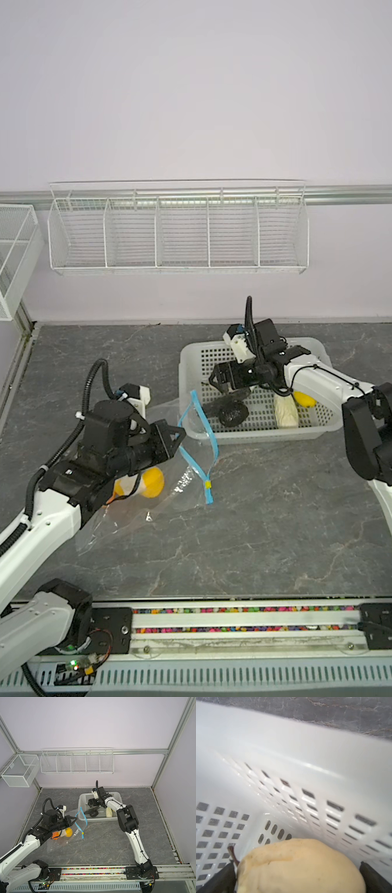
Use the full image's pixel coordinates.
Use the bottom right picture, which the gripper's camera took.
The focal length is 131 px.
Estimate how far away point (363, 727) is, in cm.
14.0
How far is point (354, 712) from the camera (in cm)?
14.7
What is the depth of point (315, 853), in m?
0.08
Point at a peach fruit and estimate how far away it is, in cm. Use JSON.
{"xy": [298, 881], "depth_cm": 6.9}
